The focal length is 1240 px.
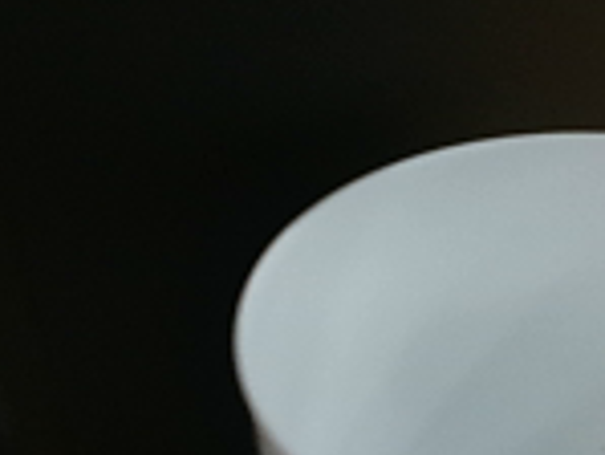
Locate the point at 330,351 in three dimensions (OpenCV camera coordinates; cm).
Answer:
(0.3, 1.5, 14.8)

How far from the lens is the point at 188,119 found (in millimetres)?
142

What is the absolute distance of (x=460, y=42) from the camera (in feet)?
0.51

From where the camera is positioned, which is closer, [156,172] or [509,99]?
[156,172]

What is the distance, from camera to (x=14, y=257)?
13.9cm

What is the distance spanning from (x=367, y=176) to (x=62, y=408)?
4.7 cm

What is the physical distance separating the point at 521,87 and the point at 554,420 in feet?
0.14

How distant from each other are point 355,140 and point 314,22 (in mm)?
17

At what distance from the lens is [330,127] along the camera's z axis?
15.2cm

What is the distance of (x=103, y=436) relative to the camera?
157mm

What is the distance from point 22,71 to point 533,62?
68mm

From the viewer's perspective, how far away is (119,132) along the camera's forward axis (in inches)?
5.45

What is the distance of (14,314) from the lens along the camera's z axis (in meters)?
0.14

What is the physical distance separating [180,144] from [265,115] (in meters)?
0.01

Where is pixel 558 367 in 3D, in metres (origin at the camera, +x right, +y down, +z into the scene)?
(0.033, 0.018, 0.159)

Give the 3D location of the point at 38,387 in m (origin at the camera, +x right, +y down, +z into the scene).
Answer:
(-0.031, 0.019, 0.150)

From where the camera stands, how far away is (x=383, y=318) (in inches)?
5.99

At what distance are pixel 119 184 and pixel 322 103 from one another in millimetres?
26

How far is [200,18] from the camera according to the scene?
13.7cm
